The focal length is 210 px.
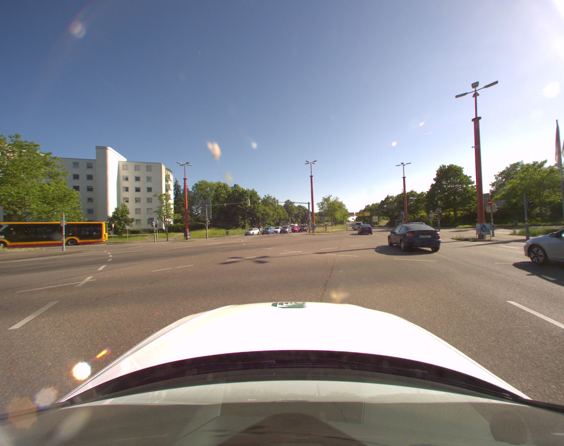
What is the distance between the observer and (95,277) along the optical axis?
21.8 ft

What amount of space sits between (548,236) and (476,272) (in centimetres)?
320

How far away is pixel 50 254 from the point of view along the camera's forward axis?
52.5 ft

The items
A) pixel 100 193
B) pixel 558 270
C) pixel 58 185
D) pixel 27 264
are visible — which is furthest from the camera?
pixel 100 193

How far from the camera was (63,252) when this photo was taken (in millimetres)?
18109

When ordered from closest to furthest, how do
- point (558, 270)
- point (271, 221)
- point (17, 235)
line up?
1. point (558, 270)
2. point (17, 235)
3. point (271, 221)

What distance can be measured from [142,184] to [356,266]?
62.7 metres

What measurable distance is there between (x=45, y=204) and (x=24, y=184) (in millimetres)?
6178

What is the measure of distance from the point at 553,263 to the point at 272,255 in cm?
977

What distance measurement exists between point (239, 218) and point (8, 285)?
5368 centimetres

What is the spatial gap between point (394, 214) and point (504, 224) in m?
37.8

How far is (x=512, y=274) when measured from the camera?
5837mm

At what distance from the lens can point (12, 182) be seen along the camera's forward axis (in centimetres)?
2888

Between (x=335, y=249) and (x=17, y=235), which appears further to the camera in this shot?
(x=17, y=235)

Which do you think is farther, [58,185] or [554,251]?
[58,185]

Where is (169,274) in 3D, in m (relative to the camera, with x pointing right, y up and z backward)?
(-3.74, -1.66, -6.80)

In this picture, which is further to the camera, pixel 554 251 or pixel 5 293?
pixel 554 251

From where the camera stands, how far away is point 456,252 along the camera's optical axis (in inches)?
395

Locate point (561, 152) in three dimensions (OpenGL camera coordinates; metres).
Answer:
(26.82, 6.65, -20.52)

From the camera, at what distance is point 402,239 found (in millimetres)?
11336

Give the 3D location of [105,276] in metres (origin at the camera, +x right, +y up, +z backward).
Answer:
(-5.82, -1.75, -6.80)

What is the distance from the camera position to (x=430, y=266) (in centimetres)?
704

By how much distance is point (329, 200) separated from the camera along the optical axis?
236ft
